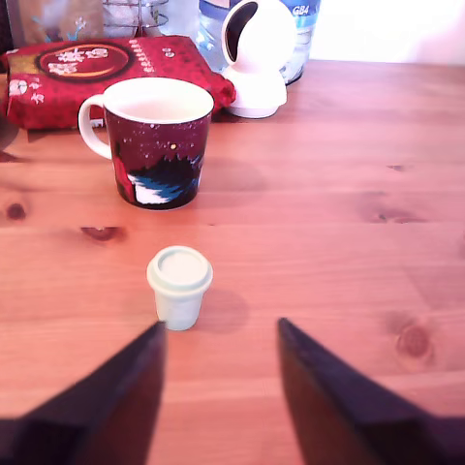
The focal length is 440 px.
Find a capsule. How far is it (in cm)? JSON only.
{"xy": [179, 285], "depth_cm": 23.4}
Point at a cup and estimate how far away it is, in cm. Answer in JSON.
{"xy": [158, 142], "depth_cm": 31.0}
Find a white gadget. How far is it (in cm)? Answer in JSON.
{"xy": [259, 53], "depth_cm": 46.3}
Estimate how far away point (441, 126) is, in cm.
52.6
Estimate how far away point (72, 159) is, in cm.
40.7
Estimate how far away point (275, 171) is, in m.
0.417
